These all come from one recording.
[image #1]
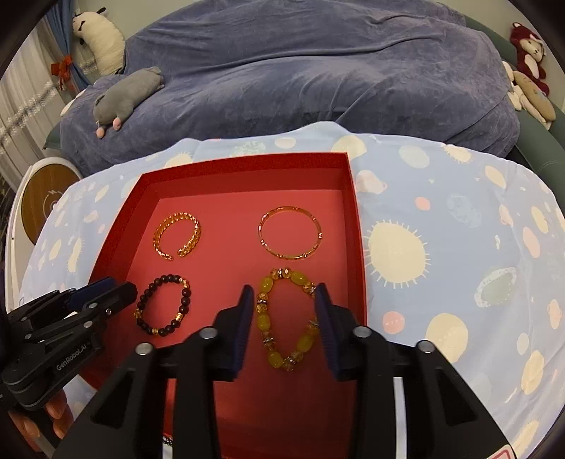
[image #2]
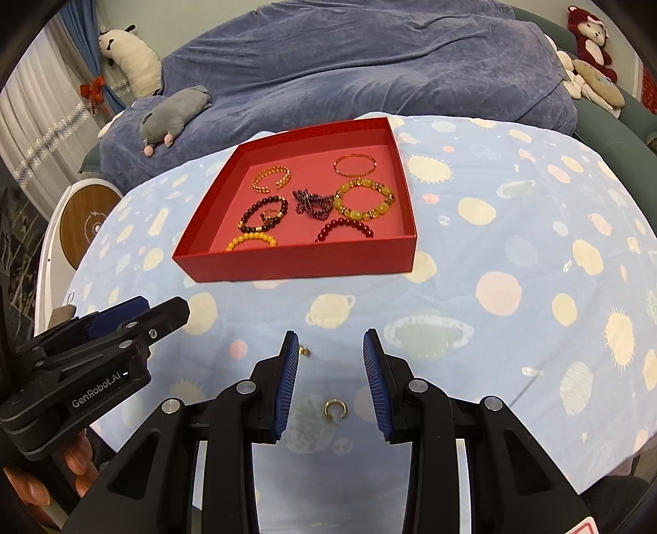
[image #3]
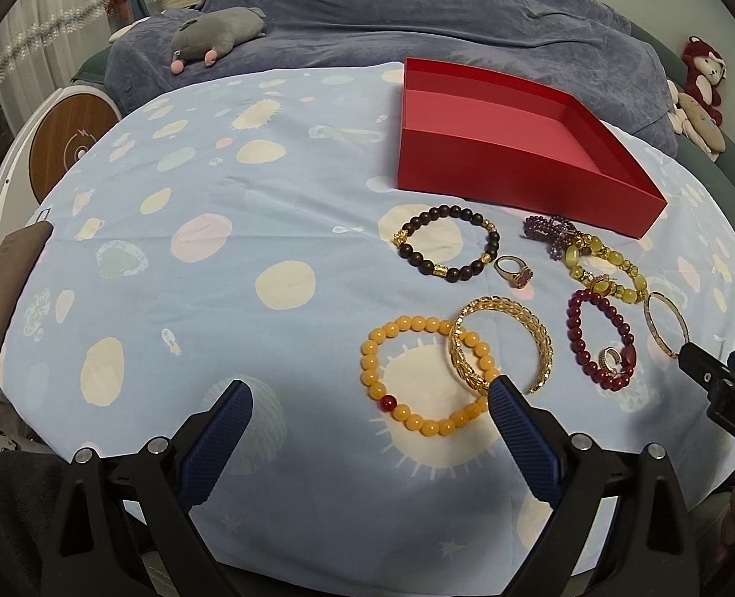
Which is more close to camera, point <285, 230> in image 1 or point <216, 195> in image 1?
point <285, 230> in image 1
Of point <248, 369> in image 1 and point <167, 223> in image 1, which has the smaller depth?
point <248, 369> in image 1
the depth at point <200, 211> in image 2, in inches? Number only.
10.9
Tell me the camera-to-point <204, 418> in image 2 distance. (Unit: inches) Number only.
2.5
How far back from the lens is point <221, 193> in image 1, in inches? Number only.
9.6
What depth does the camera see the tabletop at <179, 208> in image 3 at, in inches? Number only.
7.9
